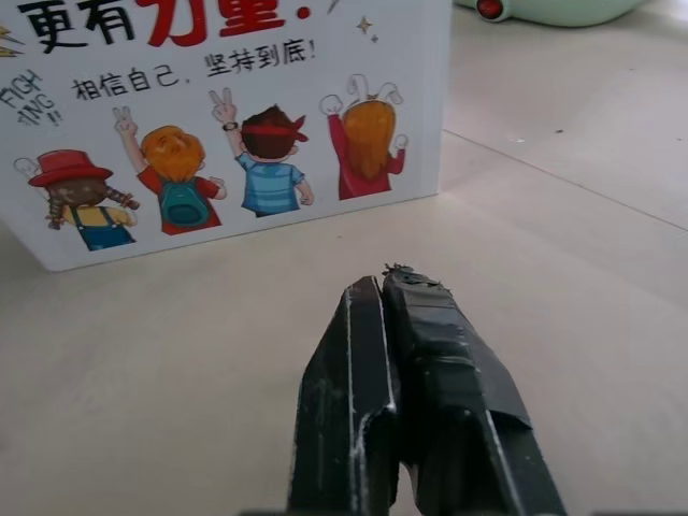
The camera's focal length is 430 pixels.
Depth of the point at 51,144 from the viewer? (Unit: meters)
0.140m.
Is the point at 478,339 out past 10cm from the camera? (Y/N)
N.
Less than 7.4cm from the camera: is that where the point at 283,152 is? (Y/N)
N.
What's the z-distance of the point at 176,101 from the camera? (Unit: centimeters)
13.8cm.
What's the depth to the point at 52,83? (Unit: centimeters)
12.7cm.
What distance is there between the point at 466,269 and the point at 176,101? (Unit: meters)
0.115m.
